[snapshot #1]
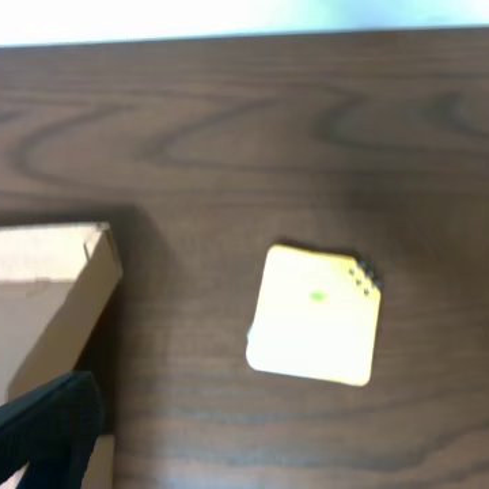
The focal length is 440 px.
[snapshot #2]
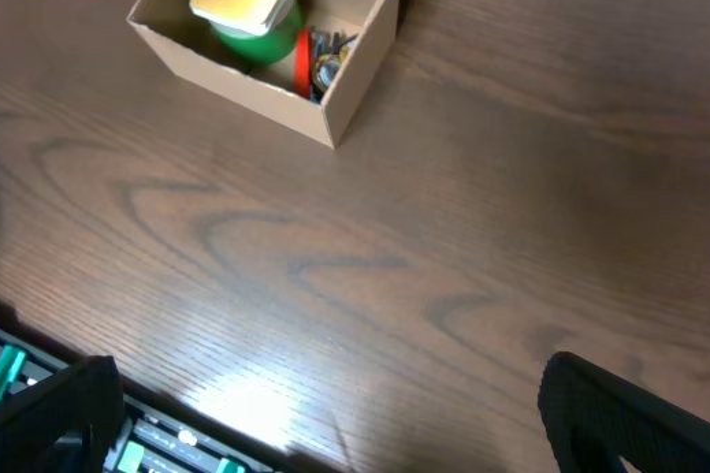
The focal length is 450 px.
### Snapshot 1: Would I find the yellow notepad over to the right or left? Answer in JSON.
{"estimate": "right"}

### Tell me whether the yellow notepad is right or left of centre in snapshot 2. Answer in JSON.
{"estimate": "left"}

